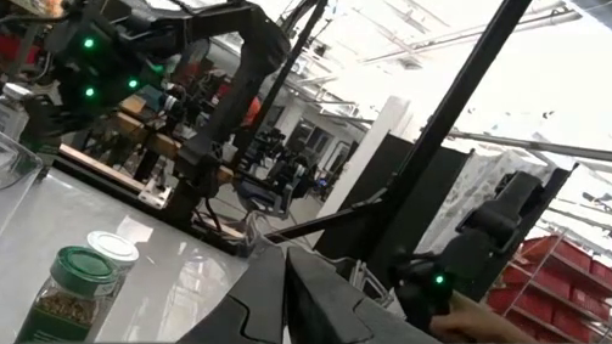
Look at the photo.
What's the spacing between the jaw tips and the jar located at column 73, row 302 in centimetres? Answer in a sentence. It's 20.7cm.
